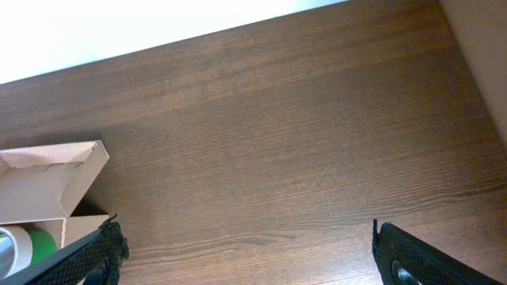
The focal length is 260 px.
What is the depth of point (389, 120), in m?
0.459
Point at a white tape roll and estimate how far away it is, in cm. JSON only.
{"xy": [17, 249], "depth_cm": 38.6}
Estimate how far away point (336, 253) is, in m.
0.416
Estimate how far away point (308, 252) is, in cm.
42.0
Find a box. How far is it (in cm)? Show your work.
Location: (48, 172)
Endpoints: (54, 145), (54, 238)
Span in pixels = 238 - 145 = 93 px
Real span ≈ 16.9 cm
Distance from the camera = focal length · real span / span in pixels = 260 · 16.9 / 93 = 47.2 cm
